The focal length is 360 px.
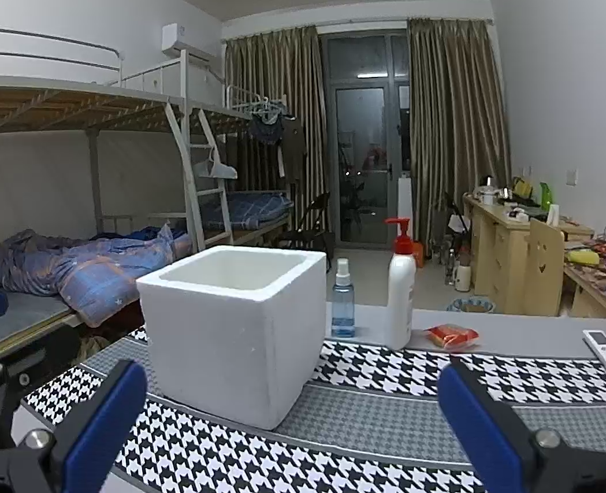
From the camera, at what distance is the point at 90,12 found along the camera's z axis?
82.56 inches

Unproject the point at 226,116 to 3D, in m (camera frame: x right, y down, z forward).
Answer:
(-0.633, -1.091, 2.777)

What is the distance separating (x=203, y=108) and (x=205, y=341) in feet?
7.49

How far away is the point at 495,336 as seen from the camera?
0.53 metres

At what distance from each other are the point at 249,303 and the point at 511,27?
3796 millimetres

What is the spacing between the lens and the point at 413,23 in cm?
333.6

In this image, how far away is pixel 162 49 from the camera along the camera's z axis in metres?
3.04

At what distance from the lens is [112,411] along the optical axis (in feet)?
0.27

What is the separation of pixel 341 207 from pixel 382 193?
538 mm

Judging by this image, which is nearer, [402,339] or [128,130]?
[402,339]

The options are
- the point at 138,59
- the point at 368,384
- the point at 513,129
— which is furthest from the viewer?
the point at 513,129

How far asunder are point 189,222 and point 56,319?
1.11 m

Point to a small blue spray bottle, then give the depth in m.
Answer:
[343, 299], 0.566 m

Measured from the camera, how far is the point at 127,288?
1456 millimetres

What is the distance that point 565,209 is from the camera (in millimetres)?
1943

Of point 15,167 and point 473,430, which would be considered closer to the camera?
point 473,430

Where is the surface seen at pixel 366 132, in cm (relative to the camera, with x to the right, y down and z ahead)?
(75.2, -134.4, 399.2)

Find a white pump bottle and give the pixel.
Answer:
(402,291)

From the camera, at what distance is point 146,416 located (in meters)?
0.36
